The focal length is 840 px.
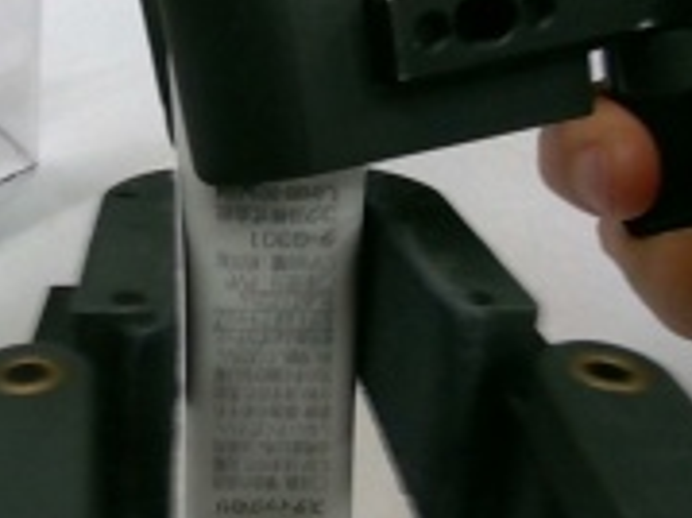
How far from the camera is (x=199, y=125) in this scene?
0.291 ft

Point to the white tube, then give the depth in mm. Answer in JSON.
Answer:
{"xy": [268, 431], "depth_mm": 90}

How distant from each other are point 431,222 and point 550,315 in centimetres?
21.7

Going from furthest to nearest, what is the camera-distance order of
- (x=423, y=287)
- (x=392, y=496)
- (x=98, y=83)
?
(x=98, y=83) → (x=392, y=496) → (x=423, y=287)

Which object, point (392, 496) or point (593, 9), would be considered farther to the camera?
point (392, 496)

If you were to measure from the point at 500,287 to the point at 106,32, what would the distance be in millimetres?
324

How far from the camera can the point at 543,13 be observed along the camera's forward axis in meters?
0.086

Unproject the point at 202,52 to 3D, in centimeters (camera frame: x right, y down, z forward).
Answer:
(-1.5, -2.1, 8.5)

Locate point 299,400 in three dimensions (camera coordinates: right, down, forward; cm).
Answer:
(-0.5, 1.5, 9.0)

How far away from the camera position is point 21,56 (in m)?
0.246

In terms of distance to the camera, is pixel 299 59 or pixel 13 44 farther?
pixel 13 44

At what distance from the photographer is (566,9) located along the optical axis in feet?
0.278

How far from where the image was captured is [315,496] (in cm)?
9.1

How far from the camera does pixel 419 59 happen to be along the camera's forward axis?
0.274 feet

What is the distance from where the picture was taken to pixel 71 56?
342mm

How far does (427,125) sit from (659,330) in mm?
237

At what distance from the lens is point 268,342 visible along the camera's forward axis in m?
0.089
